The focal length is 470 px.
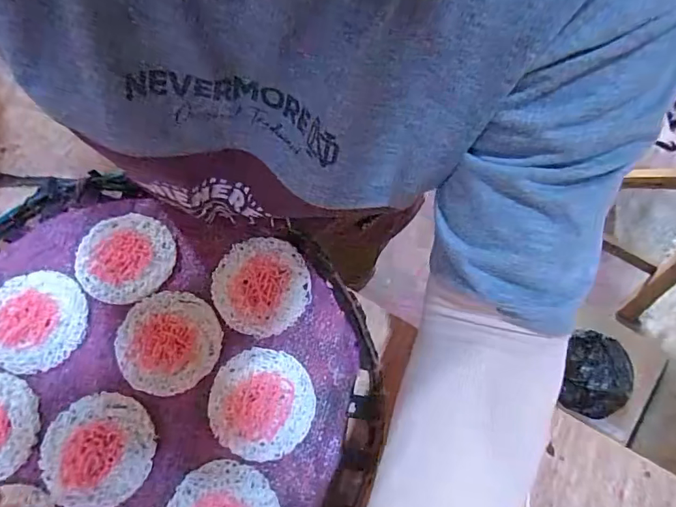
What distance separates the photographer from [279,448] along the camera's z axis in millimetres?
348

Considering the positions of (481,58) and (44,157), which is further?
(44,157)

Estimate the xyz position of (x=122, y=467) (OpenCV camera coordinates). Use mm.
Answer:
(-158, 157, 341)

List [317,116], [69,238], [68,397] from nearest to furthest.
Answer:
[317,116] < [68,397] < [69,238]

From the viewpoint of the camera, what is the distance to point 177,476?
34.5 centimetres

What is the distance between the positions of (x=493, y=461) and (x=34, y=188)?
1.410 ft

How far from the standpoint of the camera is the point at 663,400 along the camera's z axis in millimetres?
1005

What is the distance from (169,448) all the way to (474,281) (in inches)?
10.27

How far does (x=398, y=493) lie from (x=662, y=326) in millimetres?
1138

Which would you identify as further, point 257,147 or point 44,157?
point 44,157

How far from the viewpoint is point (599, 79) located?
0.194m

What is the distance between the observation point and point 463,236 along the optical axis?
0.261m

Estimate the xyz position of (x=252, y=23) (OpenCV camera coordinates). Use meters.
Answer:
(-0.043, -0.117, 0.236)

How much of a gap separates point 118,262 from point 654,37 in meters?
0.385

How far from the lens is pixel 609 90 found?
0.196 m

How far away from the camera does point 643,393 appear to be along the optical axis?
1053mm

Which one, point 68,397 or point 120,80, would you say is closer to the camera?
point 120,80

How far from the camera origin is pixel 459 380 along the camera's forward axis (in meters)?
0.256

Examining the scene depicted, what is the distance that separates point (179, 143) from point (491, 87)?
0.659ft

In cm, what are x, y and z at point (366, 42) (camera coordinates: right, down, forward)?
(1.4, -10.3, 22.6)

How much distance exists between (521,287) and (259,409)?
216 mm

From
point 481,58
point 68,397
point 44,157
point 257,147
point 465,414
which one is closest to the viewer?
point 481,58

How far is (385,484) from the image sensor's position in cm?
24.7
